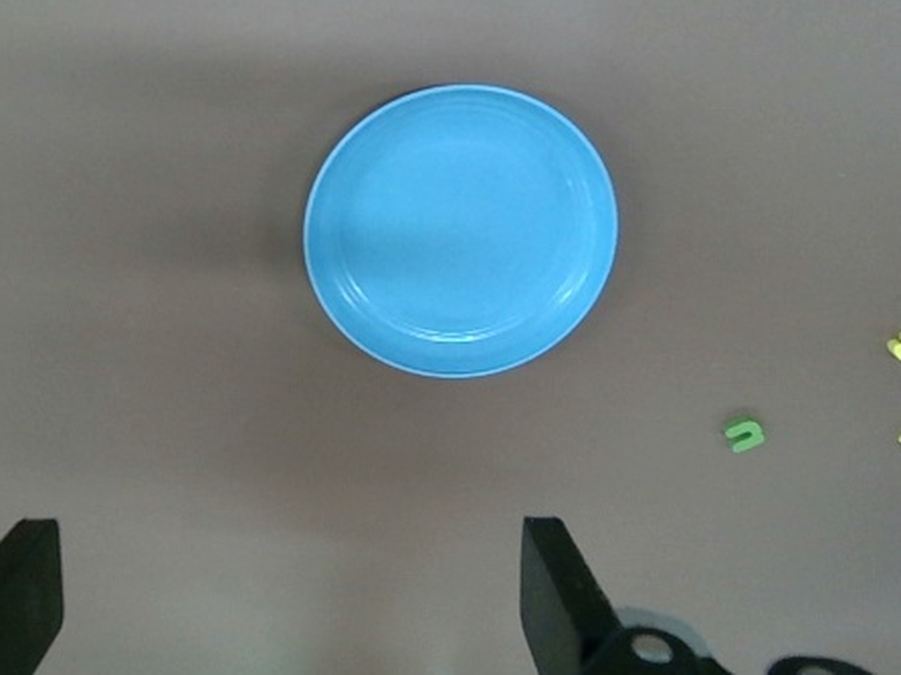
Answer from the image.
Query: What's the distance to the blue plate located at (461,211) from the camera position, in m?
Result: 0.508 m
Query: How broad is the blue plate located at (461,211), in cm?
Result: 19.7 cm
